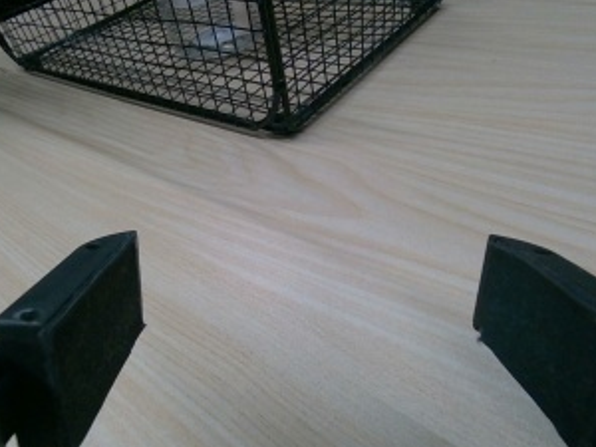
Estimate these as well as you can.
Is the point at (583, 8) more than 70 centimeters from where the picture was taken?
no
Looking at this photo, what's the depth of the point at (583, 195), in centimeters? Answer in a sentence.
The estimated depth of the point at (583, 195) from the camera is 17.5 centimeters.
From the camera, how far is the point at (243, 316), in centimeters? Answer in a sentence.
The distance from the camera to the point at (243, 316) is 15.4 centimeters.
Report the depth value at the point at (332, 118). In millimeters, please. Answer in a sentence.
From the lens, the point at (332, 118) is about 243 millimeters away.
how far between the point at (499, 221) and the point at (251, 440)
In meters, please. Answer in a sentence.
A straight line from the point at (499, 221) to the point at (251, 440) would be 0.120 meters long.
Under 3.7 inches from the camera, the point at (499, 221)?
no
